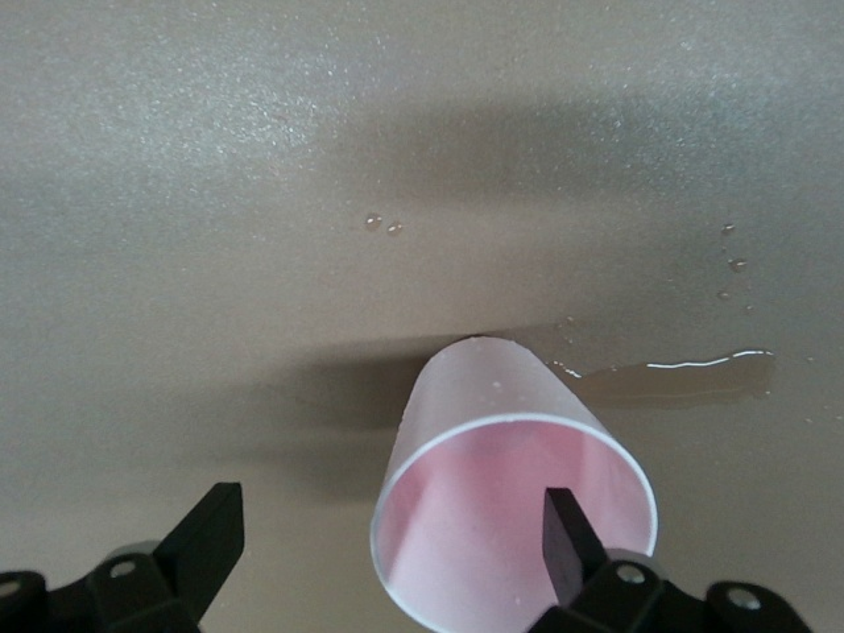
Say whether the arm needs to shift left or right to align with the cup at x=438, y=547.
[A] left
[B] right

B

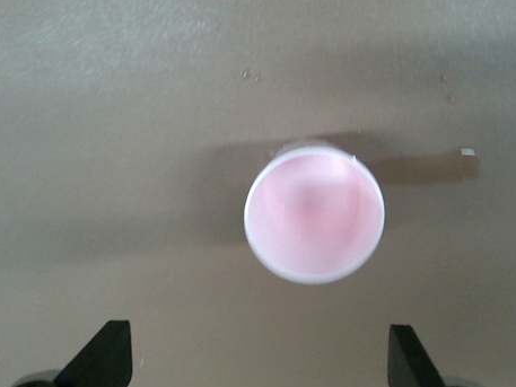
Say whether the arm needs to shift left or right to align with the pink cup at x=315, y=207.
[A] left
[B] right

B

